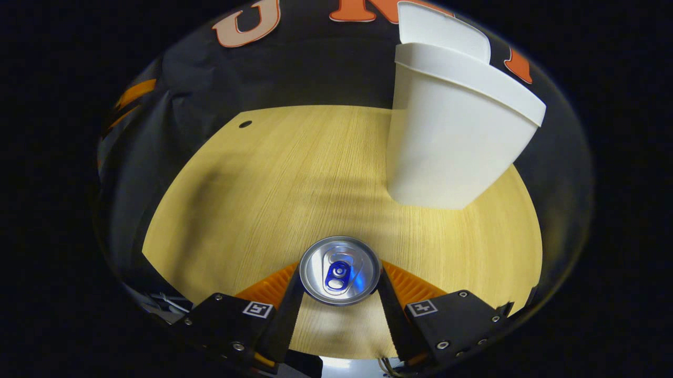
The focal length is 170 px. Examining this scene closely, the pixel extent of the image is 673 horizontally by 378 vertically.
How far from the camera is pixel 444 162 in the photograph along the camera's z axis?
0.567 feet

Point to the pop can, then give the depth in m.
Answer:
(339, 270), 0.115 m

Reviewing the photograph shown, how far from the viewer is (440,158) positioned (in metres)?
0.17

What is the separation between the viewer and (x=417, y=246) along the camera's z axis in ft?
0.75

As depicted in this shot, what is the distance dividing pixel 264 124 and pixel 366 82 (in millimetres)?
356

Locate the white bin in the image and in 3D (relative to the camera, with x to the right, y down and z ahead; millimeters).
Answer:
[447,142], at (118, -63, 147)

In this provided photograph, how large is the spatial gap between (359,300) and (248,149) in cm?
45.6

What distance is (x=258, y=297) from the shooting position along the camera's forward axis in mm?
77

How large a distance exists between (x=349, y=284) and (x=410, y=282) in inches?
1.76

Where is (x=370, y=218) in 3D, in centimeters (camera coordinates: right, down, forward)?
(5.4, 4.5, 26.8)

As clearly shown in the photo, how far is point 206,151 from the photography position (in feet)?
1.36

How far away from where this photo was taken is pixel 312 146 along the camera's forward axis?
38.9cm

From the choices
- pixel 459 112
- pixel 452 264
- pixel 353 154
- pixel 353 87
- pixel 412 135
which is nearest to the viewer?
pixel 459 112

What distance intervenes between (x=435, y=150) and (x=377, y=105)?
426 millimetres

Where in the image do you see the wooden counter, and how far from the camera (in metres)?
(273,178), 0.333 metres

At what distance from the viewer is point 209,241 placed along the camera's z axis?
0.797ft

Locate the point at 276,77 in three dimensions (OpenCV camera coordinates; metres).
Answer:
(-0.205, -0.444, 0.412)

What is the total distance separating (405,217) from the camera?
0.27 metres

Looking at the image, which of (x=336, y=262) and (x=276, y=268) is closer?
(x=336, y=262)
